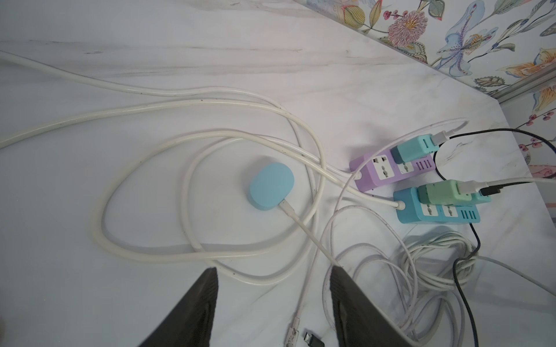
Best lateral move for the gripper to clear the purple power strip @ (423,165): left.
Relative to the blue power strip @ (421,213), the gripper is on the left.
